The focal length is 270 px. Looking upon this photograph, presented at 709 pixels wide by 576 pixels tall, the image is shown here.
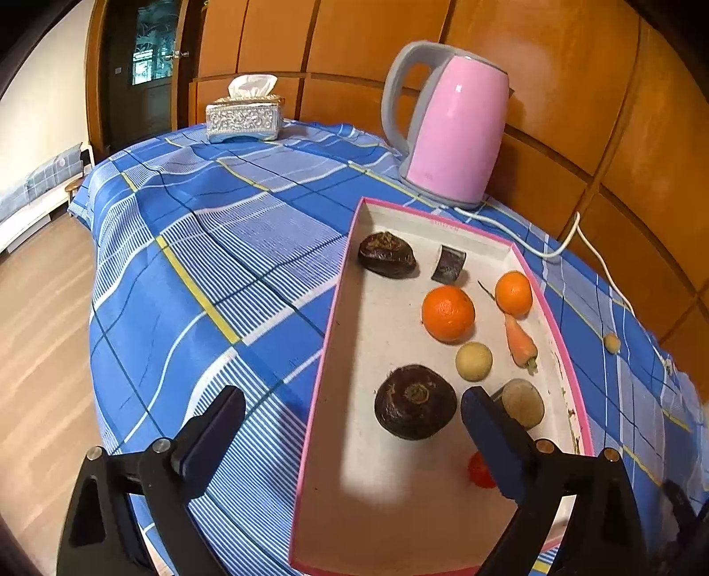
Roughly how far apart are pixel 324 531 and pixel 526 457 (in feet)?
0.32

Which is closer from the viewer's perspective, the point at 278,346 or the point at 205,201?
the point at 278,346

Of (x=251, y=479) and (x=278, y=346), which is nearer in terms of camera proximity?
(x=251, y=479)

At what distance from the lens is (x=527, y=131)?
355mm

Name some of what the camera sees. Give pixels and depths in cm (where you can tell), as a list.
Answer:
- tray [328,355]
- carrot [520,341]: 18.6 cm

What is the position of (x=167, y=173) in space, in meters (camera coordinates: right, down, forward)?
(-0.285, -0.208, 0.311)

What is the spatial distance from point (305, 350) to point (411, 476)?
0.324 ft

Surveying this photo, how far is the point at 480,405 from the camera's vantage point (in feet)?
0.30

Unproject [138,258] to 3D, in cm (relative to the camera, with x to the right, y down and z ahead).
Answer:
(-21.0, -4.8, 20.4)

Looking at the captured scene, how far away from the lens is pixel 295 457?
0.13m

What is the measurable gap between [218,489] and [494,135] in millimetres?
481

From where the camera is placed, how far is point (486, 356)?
16.2cm

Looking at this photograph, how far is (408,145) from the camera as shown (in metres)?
0.34

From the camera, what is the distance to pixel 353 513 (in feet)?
0.35

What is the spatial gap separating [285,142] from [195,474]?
0.59m

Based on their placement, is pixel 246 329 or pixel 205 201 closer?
pixel 246 329

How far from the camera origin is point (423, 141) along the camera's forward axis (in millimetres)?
323

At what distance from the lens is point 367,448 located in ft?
0.43
